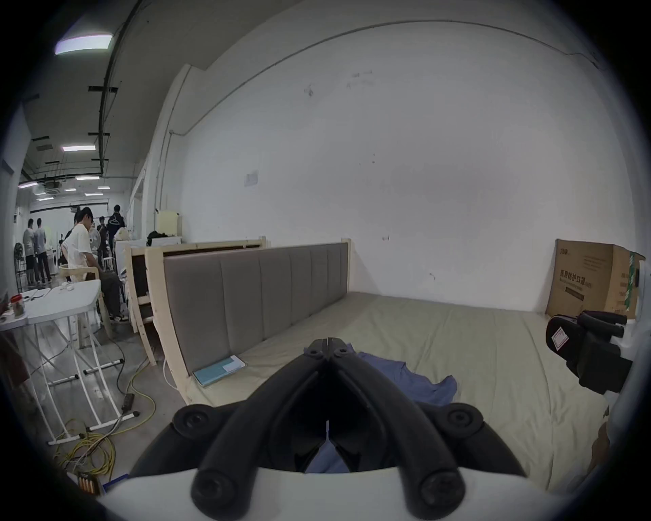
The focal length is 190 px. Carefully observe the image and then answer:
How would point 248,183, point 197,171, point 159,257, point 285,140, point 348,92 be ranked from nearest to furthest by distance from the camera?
point 159,257, point 348,92, point 285,140, point 248,183, point 197,171

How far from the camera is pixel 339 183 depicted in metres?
1.362

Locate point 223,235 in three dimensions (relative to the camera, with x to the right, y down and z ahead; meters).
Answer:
(-1.256, -0.316, 2.160)

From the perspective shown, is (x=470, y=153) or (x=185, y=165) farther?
(x=185, y=165)

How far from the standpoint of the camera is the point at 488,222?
89.1cm

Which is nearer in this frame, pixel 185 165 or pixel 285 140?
pixel 285 140

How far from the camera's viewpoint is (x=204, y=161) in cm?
239.3

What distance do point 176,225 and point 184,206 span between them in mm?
387

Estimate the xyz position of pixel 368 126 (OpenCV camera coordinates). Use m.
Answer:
(0.315, -1.008, 1.190)

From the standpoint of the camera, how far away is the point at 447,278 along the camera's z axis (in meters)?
1.067

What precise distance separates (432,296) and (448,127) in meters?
1.153

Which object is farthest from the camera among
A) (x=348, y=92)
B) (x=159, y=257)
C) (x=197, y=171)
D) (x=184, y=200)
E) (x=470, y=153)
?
(x=184, y=200)

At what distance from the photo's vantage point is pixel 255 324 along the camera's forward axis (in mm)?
640

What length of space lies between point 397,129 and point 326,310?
1.299m

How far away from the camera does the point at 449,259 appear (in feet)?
3.448

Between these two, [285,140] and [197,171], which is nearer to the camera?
[285,140]

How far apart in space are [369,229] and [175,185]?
415.8 cm

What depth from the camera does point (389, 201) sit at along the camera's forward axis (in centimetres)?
120.6

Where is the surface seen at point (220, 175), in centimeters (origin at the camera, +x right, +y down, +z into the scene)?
(-138.7, -113.1, 213.5)

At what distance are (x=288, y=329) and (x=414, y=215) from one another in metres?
0.997

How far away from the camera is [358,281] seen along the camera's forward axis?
4.514 ft

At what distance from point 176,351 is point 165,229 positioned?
10.977ft

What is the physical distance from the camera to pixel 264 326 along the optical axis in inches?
26.82
